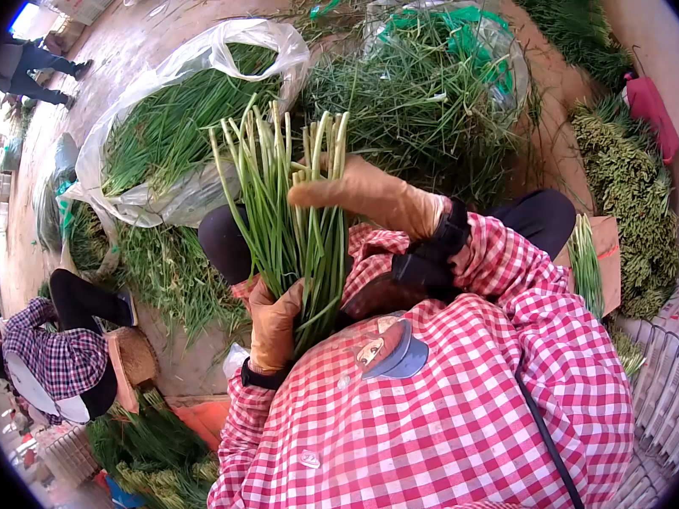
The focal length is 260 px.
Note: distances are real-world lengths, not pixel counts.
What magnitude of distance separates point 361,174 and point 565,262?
1.795 feet

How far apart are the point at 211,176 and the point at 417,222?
491 millimetres

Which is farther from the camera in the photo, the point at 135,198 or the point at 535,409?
the point at 135,198

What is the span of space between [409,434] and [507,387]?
2.78 inches

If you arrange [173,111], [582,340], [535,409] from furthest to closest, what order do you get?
[173,111] → [582,340] → [535,409]

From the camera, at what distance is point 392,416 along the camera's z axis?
0.154 meters

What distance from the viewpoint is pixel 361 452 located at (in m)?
0.134

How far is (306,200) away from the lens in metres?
0.220

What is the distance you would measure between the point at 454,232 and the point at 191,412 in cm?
128.6

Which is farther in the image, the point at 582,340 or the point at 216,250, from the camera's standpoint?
the point at 216,250

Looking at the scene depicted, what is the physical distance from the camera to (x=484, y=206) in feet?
2.285

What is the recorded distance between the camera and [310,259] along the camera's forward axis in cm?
25.8

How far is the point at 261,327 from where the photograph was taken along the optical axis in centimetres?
27.8

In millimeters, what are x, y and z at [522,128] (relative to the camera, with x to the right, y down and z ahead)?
(631, -432, 666)

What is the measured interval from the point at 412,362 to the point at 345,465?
0.103 m

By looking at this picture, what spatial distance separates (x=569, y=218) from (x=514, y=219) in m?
0.111

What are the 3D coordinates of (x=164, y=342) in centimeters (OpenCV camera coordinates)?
(-75.5, 38.5, 90.4)

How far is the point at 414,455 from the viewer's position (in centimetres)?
11.6

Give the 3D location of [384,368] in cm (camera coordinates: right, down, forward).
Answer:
(3.6, 9.2, 19.5)

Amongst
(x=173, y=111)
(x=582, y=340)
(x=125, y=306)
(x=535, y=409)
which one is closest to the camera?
(x=535, y=409)

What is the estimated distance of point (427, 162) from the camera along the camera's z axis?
59.0 cm

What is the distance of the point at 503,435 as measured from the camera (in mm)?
106

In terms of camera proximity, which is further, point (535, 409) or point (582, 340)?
point (582, 340)
